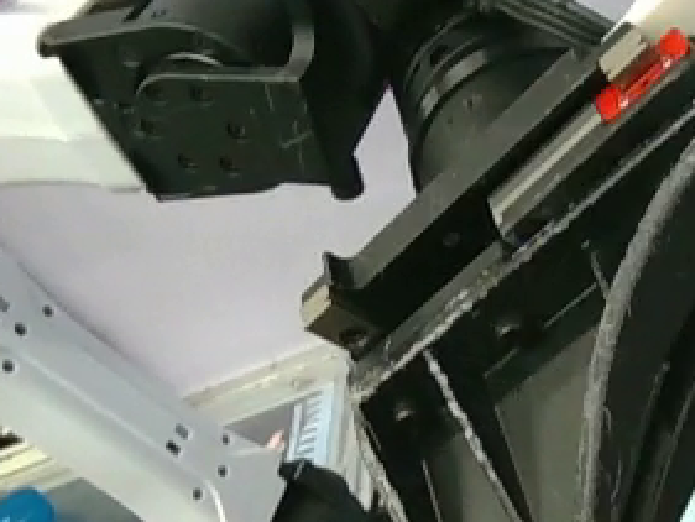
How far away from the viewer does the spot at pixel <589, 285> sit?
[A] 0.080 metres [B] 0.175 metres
[B]

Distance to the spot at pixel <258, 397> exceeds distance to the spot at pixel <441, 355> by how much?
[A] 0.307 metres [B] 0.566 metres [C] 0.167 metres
[B]

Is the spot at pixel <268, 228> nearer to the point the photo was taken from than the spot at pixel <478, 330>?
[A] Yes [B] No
[B]

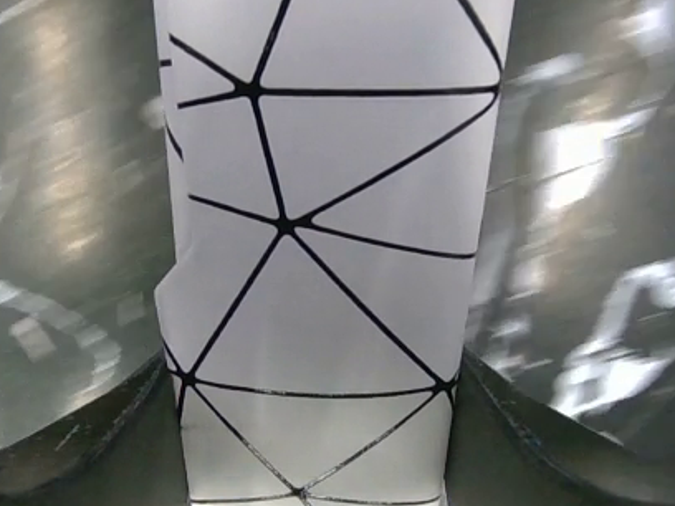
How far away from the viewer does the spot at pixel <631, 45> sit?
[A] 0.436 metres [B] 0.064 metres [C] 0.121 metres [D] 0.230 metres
[C]

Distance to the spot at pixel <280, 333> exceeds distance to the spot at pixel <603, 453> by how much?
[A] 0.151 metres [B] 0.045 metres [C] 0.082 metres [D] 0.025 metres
[D]

